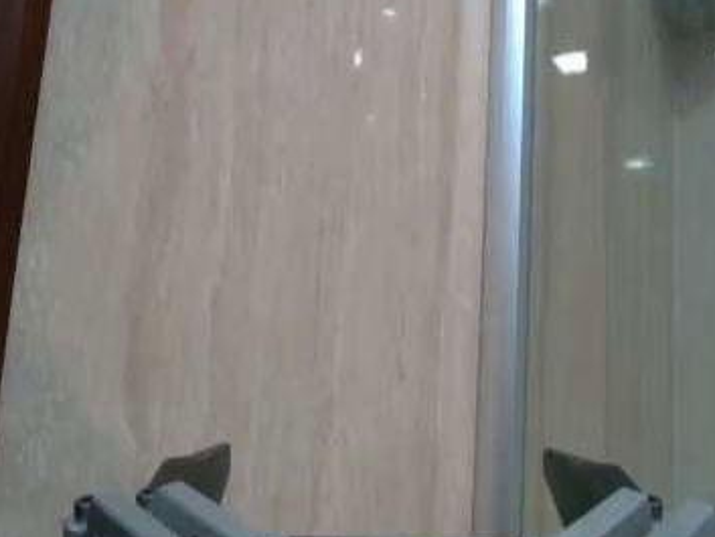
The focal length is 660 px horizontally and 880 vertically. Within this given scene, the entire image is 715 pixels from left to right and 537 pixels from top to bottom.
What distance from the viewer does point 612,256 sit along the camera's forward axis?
2.171 feet

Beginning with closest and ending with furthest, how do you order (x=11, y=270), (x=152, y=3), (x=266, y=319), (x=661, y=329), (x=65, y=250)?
(x=11, y=270), (x=65, y=250), (x=152, y=3), (x=266, y=319), (x=661, y=329)

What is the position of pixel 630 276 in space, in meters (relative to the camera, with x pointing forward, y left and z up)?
(0.647, -0.272, -0.005)

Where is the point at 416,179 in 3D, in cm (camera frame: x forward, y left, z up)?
(62.0, -5.8, 6.5)

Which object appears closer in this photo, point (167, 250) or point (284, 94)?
point (167, 250)

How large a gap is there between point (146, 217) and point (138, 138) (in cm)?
3.6

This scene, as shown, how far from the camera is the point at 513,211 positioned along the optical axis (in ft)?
2.323

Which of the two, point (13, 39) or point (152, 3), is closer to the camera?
point (13, 39)

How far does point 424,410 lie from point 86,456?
330 mm

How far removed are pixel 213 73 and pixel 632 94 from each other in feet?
1.485

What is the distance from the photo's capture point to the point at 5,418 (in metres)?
0.334

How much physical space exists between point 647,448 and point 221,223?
426 millimetres

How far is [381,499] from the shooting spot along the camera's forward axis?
0.564 metres

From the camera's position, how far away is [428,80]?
64.5 cm

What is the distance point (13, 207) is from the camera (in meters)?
0.318

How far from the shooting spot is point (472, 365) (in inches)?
27.07

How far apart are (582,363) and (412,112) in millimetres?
256

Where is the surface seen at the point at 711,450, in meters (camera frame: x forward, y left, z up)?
(0.582, -0.316, -0.120)

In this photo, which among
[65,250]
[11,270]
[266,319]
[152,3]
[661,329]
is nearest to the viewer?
[11,270]

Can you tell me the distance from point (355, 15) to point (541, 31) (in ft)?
0.941

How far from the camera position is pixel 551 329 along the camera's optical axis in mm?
686

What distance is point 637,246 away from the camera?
0.650m

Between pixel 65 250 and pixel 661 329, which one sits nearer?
pixel 65 250
